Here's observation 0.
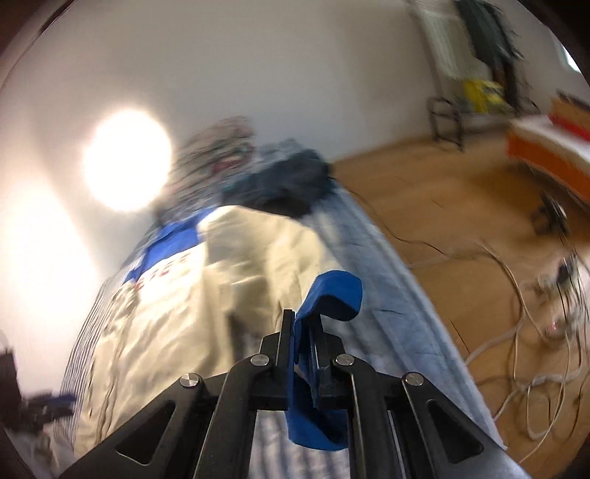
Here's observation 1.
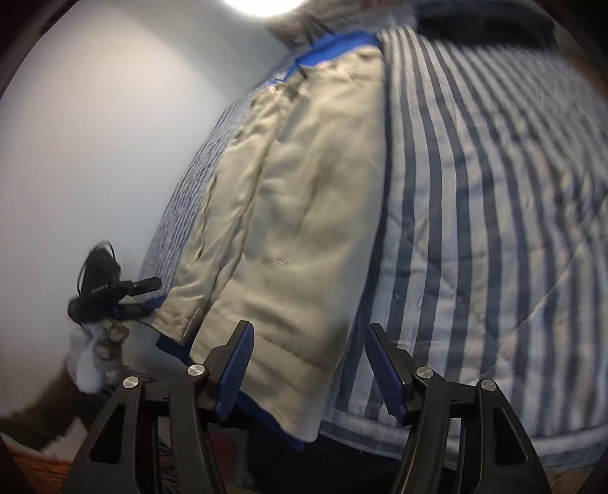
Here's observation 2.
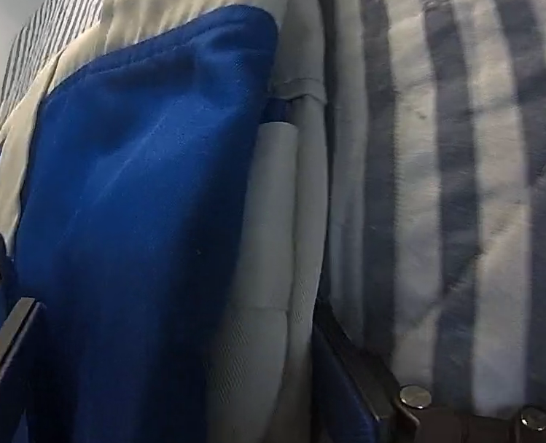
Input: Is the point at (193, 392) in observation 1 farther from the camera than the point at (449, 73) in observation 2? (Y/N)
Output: N
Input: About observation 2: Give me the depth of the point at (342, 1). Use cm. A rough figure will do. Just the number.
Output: 14
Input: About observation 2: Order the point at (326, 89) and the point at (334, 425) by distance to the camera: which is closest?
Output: point at (334, 425)
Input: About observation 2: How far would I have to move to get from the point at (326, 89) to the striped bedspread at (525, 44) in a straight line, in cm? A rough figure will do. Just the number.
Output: 6
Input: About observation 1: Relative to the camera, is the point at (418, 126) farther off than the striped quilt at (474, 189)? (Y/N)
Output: Y
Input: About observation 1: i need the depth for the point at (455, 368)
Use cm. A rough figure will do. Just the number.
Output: 12
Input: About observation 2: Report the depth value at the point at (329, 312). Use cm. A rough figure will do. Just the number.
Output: 11
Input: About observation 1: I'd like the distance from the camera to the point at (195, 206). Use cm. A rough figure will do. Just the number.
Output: 47
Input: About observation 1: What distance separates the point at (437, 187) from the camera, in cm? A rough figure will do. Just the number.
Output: 16
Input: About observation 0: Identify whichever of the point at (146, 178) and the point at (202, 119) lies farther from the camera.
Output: point at (202, 119)
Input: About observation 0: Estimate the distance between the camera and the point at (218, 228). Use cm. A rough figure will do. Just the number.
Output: 46
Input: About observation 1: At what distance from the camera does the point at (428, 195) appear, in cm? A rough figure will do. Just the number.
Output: 16
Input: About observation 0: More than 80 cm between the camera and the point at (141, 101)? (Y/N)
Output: Y
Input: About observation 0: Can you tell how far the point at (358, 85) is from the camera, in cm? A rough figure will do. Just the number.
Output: 134
